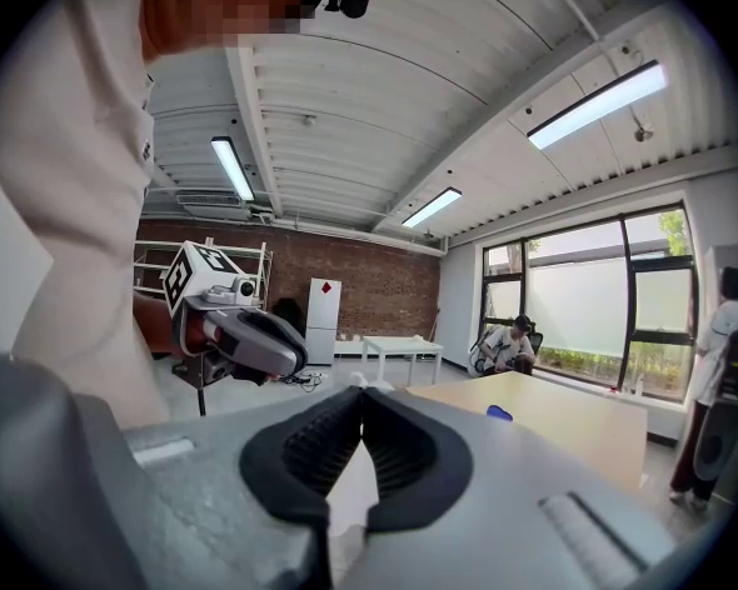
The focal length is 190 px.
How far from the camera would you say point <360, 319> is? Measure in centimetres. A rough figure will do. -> 425cm.
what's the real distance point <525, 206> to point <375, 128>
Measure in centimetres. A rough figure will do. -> 273cm.
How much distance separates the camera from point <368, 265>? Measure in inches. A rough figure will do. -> 169in.
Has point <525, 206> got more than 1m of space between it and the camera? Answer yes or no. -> Yes.
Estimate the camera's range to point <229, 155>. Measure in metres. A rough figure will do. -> 1.44m.
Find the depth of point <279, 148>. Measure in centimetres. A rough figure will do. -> 187cm.
